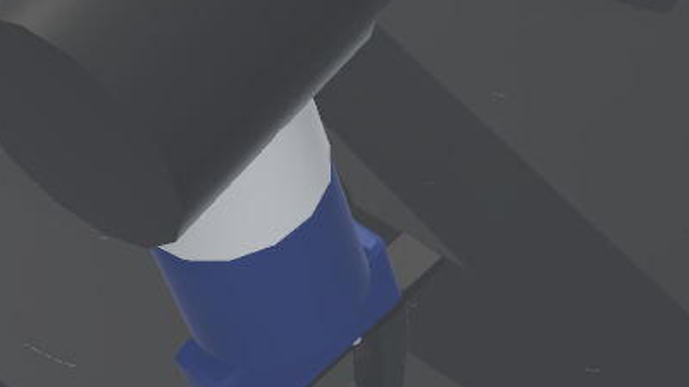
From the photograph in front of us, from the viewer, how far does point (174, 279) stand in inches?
24.73

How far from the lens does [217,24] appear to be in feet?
1.75

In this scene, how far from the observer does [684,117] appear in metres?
1.20

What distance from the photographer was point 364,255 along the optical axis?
66.3cm
